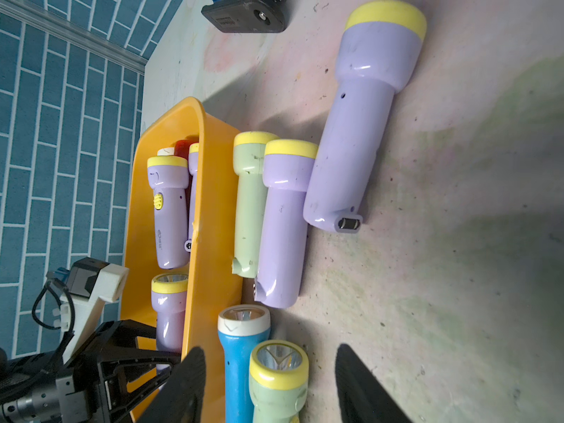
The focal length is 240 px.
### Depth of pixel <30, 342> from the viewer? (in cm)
About 50.0cm.

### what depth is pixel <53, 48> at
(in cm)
Around 55.9cm.

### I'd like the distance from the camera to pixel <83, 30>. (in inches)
Looks like 23.2in.

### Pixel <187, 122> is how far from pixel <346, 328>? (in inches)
approx 9.9in

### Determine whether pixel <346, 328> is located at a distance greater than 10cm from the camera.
Yes

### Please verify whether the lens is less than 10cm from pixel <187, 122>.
No

